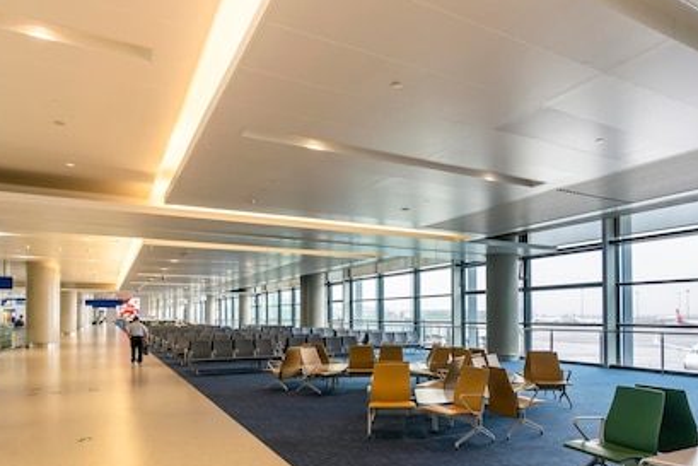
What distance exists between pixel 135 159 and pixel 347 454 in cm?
597

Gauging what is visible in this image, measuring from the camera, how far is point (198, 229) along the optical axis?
12482 millimetres

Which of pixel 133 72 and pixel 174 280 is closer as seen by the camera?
pixel 133 72

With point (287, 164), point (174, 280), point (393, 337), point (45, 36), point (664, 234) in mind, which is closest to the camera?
point (45, 36)

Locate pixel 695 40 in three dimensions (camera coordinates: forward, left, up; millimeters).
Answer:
(4043, -2786, 1550)

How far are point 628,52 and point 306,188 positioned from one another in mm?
5963

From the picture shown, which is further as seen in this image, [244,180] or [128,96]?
[244,180]

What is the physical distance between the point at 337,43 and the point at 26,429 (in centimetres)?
643

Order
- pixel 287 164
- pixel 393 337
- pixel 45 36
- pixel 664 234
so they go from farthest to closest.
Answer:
pixel 393 337
pixel 664 234
pixel 287 164
pixel 45 36

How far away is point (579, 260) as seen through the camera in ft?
48.4

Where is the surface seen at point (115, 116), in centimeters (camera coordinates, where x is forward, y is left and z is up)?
(703, 288, 143)

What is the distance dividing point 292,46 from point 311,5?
62 cm

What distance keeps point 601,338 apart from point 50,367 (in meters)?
14.7

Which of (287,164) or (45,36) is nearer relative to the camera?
(45,36)

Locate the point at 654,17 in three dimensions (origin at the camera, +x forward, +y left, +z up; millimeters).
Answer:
(3800, -2286, 1605)

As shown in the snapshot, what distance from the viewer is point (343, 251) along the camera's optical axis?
55.1 feet

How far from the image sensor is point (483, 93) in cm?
510

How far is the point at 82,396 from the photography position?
9.79m

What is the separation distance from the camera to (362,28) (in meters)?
4.04

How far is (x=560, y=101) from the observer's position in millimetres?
5214

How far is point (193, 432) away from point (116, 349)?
54.9 ft

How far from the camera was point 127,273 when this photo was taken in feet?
91.7

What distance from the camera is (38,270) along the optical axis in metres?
22.8
